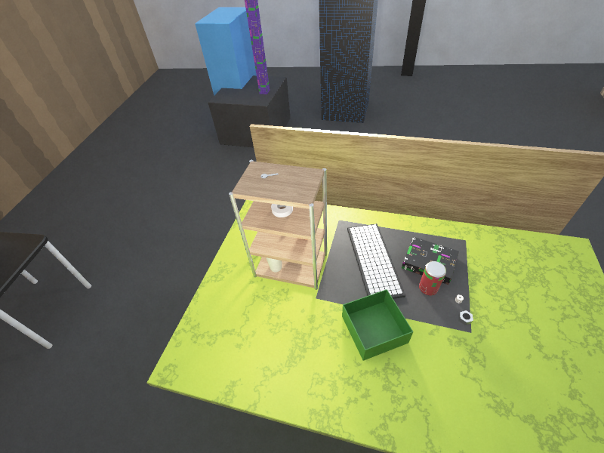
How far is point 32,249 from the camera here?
5.402 ft

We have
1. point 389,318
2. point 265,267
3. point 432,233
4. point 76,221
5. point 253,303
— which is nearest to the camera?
point 389,318

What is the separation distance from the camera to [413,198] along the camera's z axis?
5.203 ft

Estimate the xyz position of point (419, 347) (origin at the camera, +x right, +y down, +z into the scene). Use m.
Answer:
(0.374, 0.386, 1.040)

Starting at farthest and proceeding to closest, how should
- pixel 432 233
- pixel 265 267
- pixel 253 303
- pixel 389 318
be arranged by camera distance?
pixel 432 233 → pixel 265 267 → pixel 253 303 → pixel 389 318

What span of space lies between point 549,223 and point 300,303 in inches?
47.85

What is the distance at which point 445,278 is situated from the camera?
1.172 meters

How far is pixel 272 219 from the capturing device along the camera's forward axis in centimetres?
106.6

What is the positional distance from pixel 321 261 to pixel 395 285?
290 millimetres

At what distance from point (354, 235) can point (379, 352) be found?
487 mm

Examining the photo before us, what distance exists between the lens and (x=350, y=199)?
1692 millimetres

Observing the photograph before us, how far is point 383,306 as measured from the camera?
1.141 m

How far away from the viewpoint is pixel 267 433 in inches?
56.43

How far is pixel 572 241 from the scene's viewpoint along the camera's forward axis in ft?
4.215

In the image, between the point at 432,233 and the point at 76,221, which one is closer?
the point at 432,233

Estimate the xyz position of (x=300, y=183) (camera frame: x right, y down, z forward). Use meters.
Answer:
(-0.003, -0.126, 0.968)

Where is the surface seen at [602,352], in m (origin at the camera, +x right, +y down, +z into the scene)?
(0.918, 0.383, 0.996)

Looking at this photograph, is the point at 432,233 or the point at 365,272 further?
the point at 432,233

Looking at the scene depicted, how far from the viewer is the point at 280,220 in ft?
3.474

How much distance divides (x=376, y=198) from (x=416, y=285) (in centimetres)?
57.3

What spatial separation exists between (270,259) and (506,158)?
1029mm

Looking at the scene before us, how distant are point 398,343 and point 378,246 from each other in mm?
405
